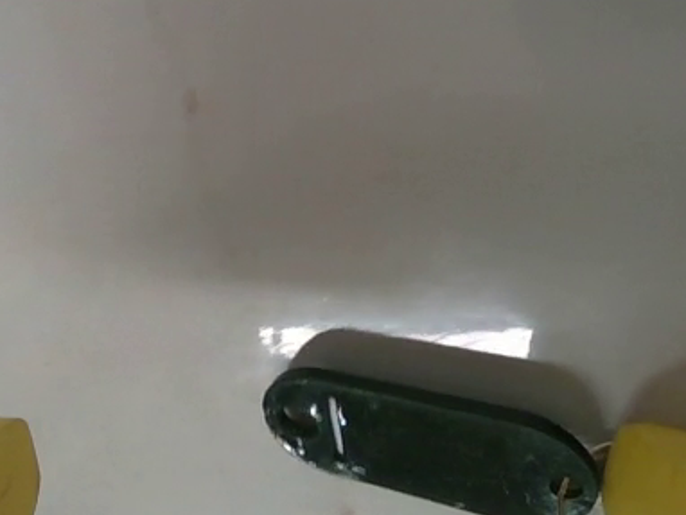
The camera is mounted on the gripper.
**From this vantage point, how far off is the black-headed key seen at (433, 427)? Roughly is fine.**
roughly 10 cm

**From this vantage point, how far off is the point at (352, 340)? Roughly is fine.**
roughly 11 cm

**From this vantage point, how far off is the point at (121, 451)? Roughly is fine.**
roughly 13 cm

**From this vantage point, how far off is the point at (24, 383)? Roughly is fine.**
roughly 14 cm

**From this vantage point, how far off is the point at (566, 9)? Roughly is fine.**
roughly 8 cm

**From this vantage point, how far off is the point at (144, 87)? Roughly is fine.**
roughly 10 cm

